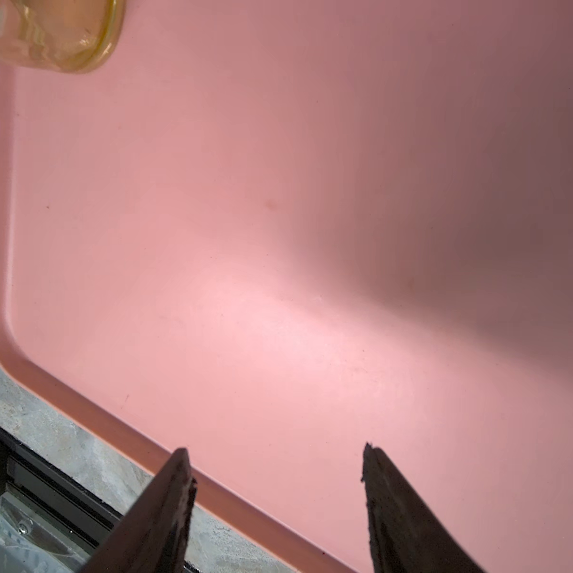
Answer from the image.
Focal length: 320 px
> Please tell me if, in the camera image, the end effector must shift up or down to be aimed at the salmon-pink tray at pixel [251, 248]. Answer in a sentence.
In image space, the end effector points at the salmon-pink tray at pixel [251, 248] after moving up.
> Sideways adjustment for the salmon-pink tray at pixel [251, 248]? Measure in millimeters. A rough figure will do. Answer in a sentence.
The TCP must translate sideways to align with the salmon-pink tray at pixel [251, 248], by 10 mm left.
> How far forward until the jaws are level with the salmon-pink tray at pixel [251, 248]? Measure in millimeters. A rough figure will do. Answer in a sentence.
Measured along the approach axis, the fingertips are short of the salmon-pink tray at pixel [251, 248] by 79 mm.
